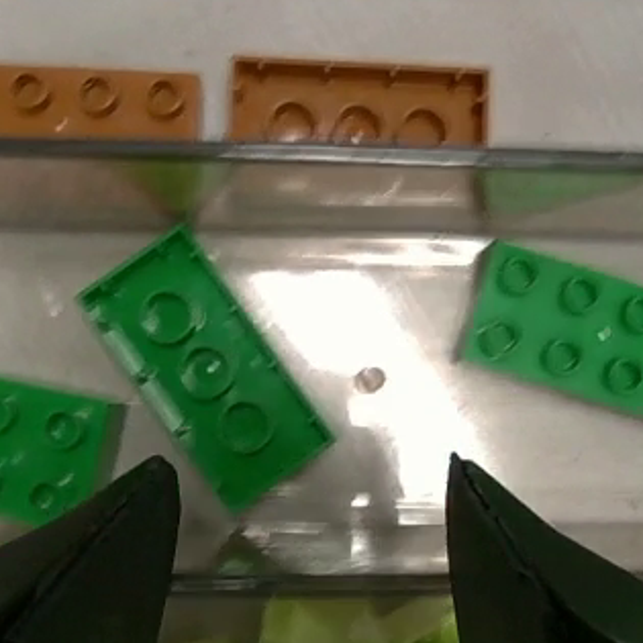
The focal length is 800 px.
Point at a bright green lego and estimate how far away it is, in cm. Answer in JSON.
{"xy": [580, 331], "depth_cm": 19.8}
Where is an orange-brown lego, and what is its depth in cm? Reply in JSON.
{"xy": [286, 101], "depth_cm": 19.4}
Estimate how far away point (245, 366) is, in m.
0.193
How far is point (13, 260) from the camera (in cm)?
20.1
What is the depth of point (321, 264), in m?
0.206
